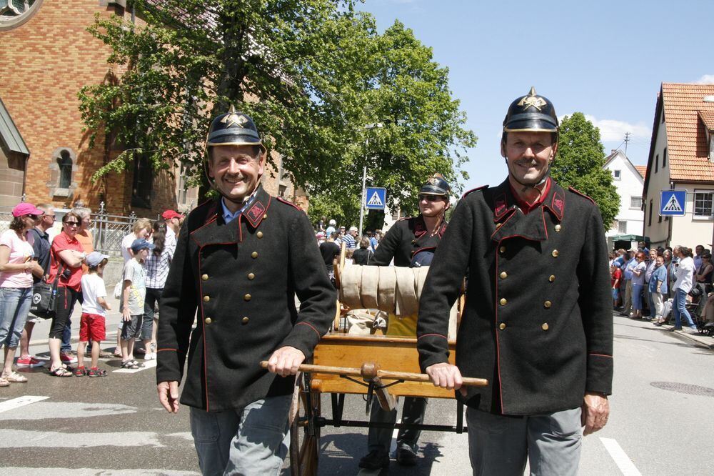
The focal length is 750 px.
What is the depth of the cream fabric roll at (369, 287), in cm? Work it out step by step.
Edge pixels: (370, 266), (369, 309)
Physical size ≈ 29.8 cm
Size in pixels = √((370 − 369)² + (309 − 266)²) = 43 px
Distance = focal length × physical size ÷ size in pixels = 750 × 29.8 ÷ 43 = 519.8 cm
